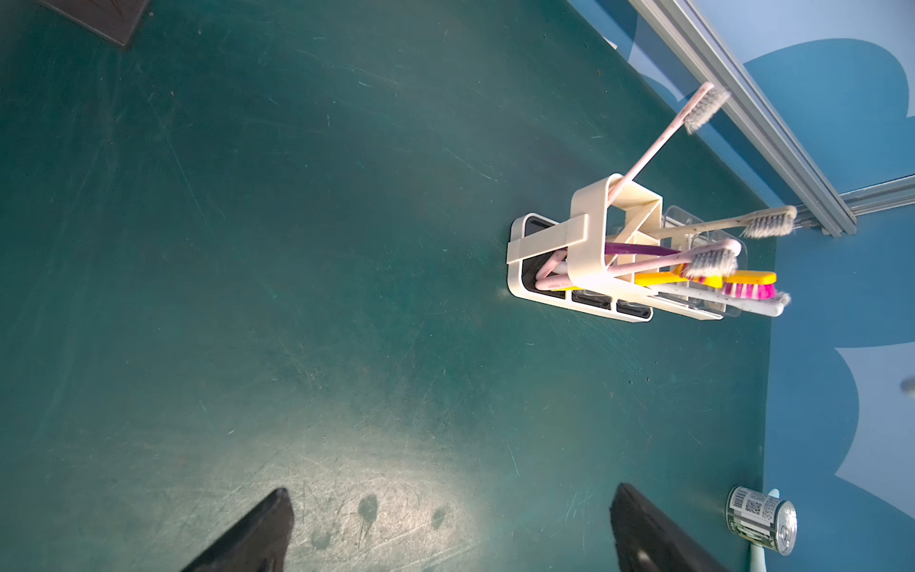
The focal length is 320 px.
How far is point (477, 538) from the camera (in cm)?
30.4
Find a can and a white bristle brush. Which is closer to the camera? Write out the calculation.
Can: pixel (760, 517), depth ≈ 48.5 cm
White bristle brush: pixel (710, 96), depth ≈ 18.8 cm
Compare the depths: 18.8 < 48.5
Answer: white bristle brush
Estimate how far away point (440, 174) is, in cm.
29.6
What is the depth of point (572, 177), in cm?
37.8
